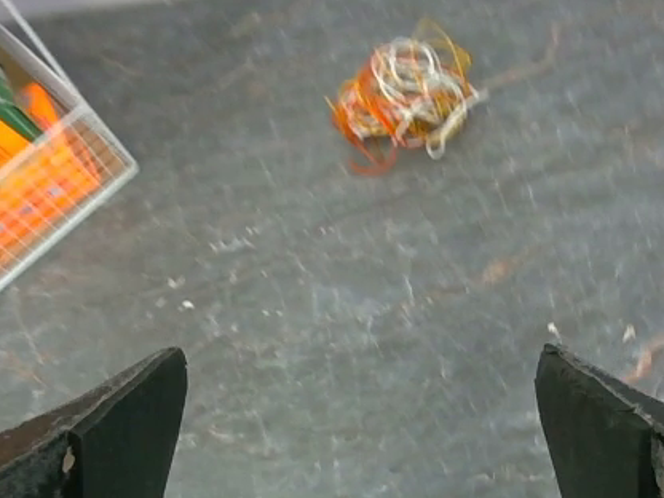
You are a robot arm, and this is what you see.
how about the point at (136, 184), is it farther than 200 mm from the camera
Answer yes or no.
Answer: Yes.
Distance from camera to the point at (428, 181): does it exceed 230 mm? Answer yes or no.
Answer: Yes.
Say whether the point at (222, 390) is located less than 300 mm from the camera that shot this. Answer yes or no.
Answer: No.
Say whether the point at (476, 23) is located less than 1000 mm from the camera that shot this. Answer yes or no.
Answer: Yes.
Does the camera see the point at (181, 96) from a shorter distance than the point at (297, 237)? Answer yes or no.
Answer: No.
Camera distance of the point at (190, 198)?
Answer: 529 mm.
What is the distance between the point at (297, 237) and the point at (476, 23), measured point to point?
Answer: 252 mm.
